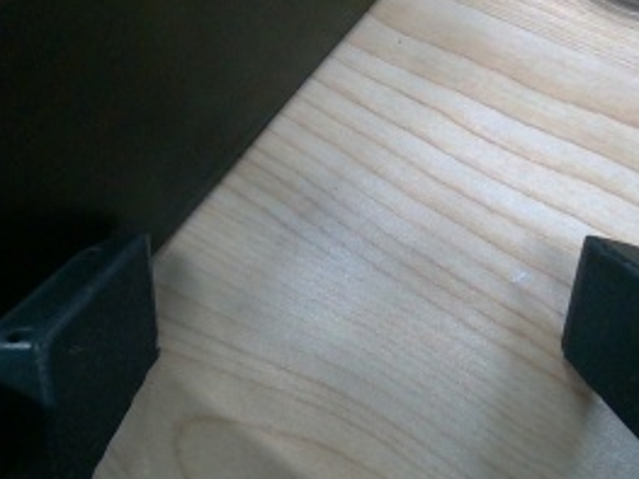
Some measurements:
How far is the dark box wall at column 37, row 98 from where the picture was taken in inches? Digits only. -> 2.5
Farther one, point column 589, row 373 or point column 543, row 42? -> point column 543, row 42
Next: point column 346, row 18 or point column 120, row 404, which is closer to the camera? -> point column 120, row 404
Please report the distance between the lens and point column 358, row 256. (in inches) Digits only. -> 4.4
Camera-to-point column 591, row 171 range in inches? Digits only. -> 4.8
